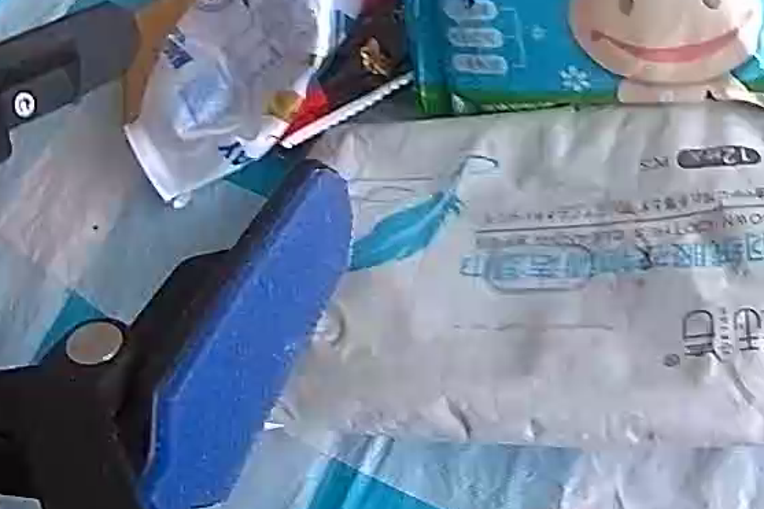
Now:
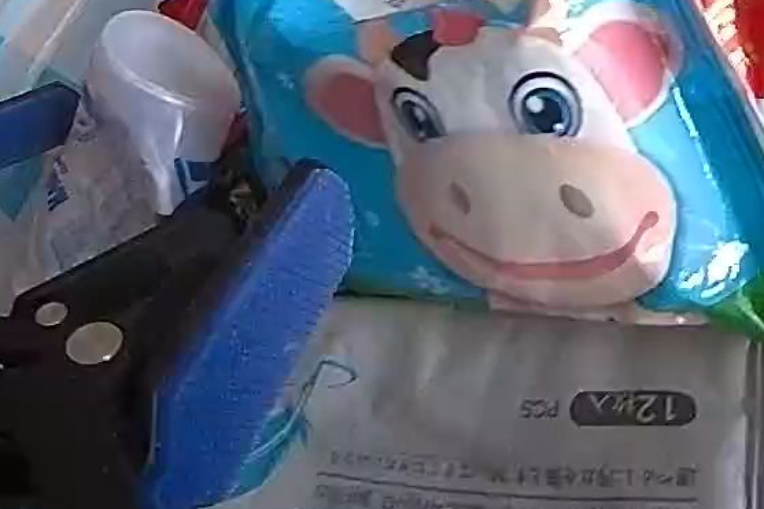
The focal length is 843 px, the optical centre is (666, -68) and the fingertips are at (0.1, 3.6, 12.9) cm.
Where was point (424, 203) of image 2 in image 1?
[593, 13]
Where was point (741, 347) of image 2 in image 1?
out of view
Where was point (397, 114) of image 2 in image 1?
out of view
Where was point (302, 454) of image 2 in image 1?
[458, 223]
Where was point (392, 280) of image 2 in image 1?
[541, 86]
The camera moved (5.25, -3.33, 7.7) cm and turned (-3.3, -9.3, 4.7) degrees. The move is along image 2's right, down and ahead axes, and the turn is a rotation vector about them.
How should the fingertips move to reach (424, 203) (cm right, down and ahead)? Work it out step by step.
In image 1: (593, 13)
Lens distortion: large, but it mostly cancels out here
With the camera's turn undone = (593, 13) rotated by (3.3, 9.3, -4.7) degrees = (735, -36)
Shift in x = 735 - 424 = 311 px
Pixels from centre = 735 - 666 = 69 px
Depth = (focal length · move right - pixels from centre · move ahead) / shift = (843 · 5.25 - 69 · 7.7) / 311 = (4425.75 - 531.3) / 311 = 3894.45 / 311 = 12.5 cm
Right of the camera ≈ -3.8 cm
Down from the camera ≈ 4.3 cm
Offset = (right, down, depth) - fingertips = (-3.8, 4.3, 12.5) - (0.1, 3.6, 12.9) = (-3.9, 0.7, -0.4) cm
If I closed now, would that point be between the fingertips? maybe
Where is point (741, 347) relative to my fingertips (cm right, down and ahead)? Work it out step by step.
In image 1: out of view, so can't triangulate
Depth ≈ 11.7 cm
Right of the camera ≈ 1.1 cm
Down from the camera ≈ 6.3 cm
Offset = (right, down, depth) - fingertips = (1.1, 6.3, 11.7) - (0.1, 3.6, 12.9) = (1.0, 2.7, -1.2) cm
If I closed now, would that point be between the fingertips? no
